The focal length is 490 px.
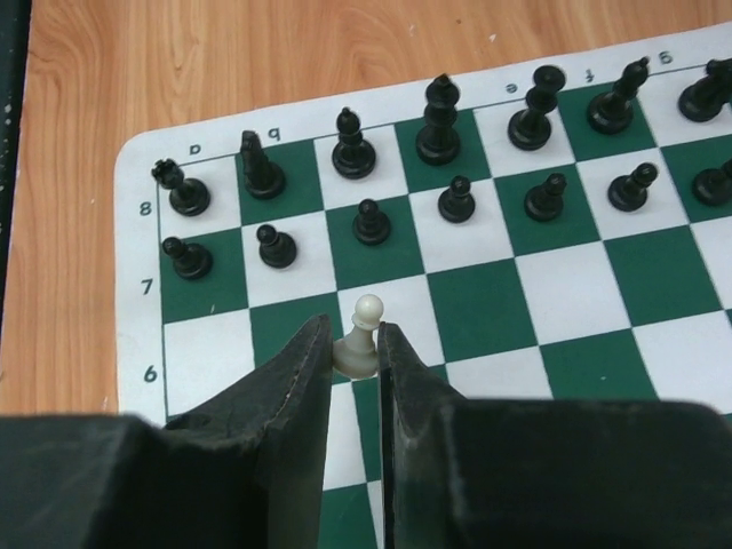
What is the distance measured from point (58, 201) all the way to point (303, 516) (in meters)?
0.210

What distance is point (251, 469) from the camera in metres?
0.051

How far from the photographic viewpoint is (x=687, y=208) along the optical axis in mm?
201

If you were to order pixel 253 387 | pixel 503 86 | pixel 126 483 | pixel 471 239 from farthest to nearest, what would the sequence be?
pixel 503 86
pixel 471 239
pixel 253 387
pixel 126 483

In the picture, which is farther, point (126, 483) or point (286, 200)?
point (286, 200)

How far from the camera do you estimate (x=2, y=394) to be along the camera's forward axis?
20.3 centimetres

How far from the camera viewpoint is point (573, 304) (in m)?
0.193

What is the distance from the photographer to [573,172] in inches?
8.28

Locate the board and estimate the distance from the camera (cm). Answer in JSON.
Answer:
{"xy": [571, 287], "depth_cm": 19.5}

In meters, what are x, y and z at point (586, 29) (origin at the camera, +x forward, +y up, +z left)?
(0.234, 0.119, -0.107)

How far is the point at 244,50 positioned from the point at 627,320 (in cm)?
21.7

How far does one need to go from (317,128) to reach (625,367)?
0.541 ft

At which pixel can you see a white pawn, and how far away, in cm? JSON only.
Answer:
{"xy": [364, 312], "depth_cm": 14.2}

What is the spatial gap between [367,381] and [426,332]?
0.030 metres

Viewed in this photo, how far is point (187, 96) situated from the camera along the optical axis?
0.241 meters

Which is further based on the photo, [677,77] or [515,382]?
[677,77]

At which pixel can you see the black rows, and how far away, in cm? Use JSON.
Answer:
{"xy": [440, 120], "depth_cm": 19.2}

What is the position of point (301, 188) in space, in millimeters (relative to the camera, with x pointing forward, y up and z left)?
(219, 38, 29)

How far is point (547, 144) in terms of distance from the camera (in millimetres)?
216

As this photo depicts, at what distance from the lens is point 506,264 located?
200 millimetres
